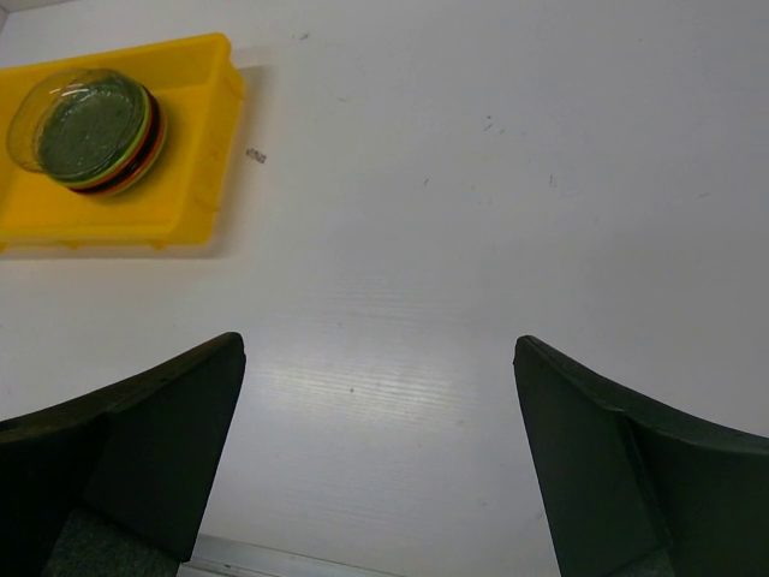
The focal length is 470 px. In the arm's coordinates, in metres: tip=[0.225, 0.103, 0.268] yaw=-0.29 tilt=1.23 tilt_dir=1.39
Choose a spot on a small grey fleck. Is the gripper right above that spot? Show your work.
Small grey fleck: at (255, 154)
Where the gripper would land: (483, 410)
Offset right in the picture: about -0.237 m
Offset up in the picture: about 0.284 m
Picture right, in the arm's axes = (cos(yaw), sin(yaw)) = (cos(-0.29), sin(-0.29)) = (0.958, -0.286)
Picture up, in the arm's axes = (-sin(yaw), cos(yaw)) = (0.286, 0.958)
Move = offset right * picture right + offset up * picture up = -0.237 * (0.958, -0.286) + 0.284 * (0.286, 0.958) = (-0.146, 0.340) m
Goal = tip + move = (0.225, 0.103) + (-0.146, 0.340) = (0.079, 0.443) m
Distance to move = sqrt((-0.146)^2 + 0.340^2) = 0.370 m
Lined up (within 0.02 m)? 0.370 >= 0.02, so no
